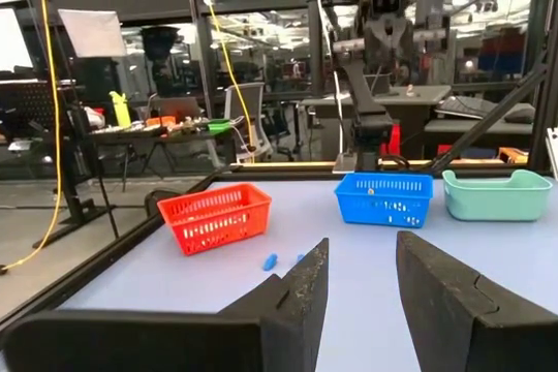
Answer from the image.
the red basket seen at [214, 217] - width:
6 in
